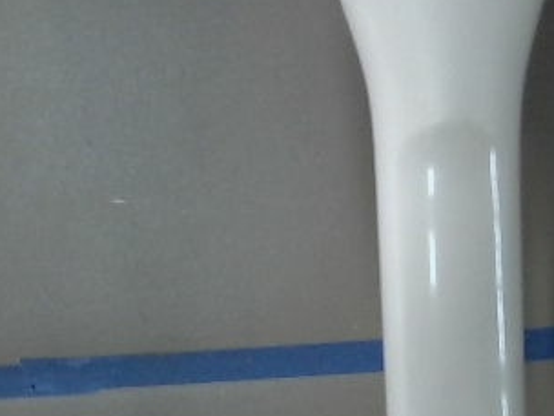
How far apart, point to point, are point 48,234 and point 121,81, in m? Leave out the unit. 0.04
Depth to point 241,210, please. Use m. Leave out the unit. 0.20
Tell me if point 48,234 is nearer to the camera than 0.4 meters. Yes
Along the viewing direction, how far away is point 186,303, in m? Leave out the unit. 0.21
